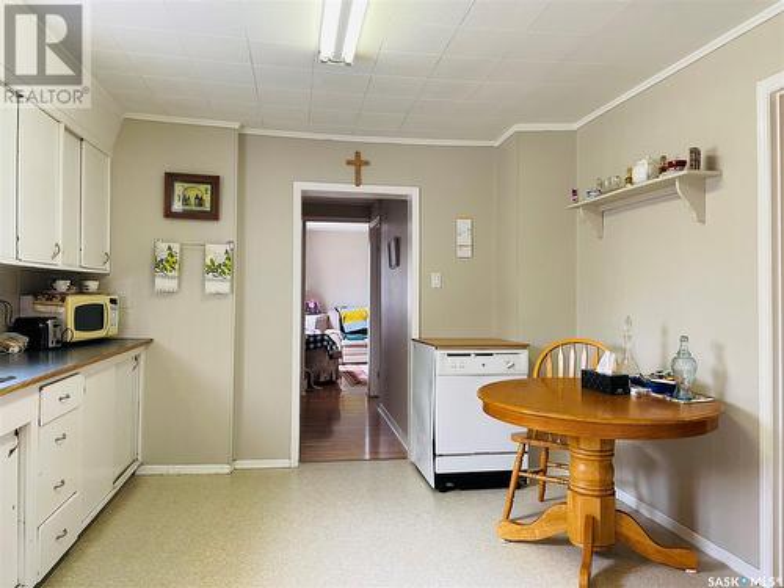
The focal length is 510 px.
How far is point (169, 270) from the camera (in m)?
3.373
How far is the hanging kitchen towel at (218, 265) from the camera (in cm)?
343.4
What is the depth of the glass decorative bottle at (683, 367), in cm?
227.0
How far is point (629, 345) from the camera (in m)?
2.520
